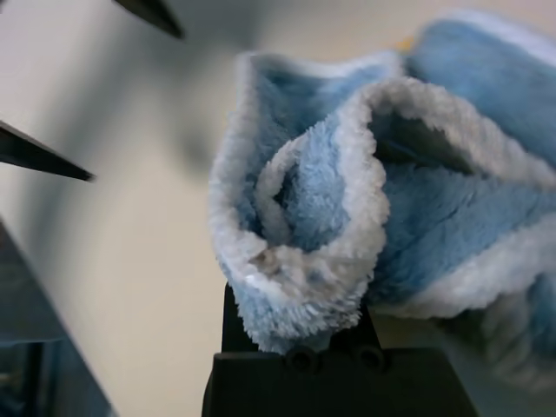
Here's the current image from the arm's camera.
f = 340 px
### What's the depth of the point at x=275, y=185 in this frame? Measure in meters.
Approximately 0.094m.

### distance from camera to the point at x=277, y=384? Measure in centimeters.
Around 6.2cm.

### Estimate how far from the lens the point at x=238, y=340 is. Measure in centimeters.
Maybe 8.4cm.

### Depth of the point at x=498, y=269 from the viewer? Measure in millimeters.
85mm or so.

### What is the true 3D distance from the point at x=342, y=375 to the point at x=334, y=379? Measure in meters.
About 0.002m, straight-line.

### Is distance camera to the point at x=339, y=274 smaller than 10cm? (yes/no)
yes

